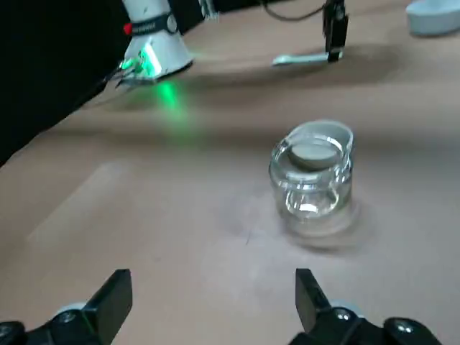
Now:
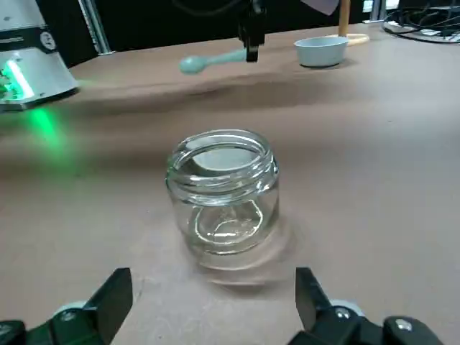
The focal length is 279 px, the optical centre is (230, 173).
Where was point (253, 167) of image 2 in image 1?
[333, 167]
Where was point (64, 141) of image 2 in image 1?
[188, 117]
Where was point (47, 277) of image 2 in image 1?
[192, 220]
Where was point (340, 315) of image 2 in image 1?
on the gripper
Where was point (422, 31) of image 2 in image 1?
out of view
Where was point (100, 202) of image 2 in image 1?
[219, 172]
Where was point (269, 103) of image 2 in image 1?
[364, 85]
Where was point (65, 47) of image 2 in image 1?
[179, 17]
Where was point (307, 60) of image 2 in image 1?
[419, 28]
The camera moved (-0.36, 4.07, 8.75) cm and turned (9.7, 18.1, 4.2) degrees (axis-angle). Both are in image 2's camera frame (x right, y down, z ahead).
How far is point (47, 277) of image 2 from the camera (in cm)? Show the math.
Same point in image 1: (192, 220)
Lens distortion: small
With the camera's turn undone = (192, 220) rotated by (-9.7, -18.1, -4.2) degrees = (96, 285)
Disparity in x = 96 - 47 = 49 px
Pixels from centre = 96 - 230 = -134 px
Depth = (focal length · move right - pixels from centre · move ahead) / disparity = (279 · (-0.36) - (-134) · 8.75) / 49 = (-100.44 - (-1172.5)) / 49 = 1072.06 / 49 = 21.9 cm
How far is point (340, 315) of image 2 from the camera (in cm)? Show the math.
Same point in image 1: it moves with the camera, so can't triangulate
Estimated depth ≈ 9.5 cm
